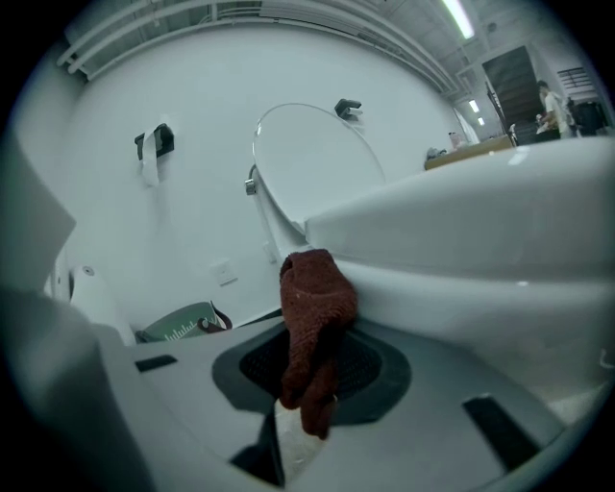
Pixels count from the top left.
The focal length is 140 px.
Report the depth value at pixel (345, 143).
about 38.0 centimeters
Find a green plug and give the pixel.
not in this picture
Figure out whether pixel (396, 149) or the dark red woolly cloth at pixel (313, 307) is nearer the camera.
the dark red woolly cloth at pixel (313, 307)
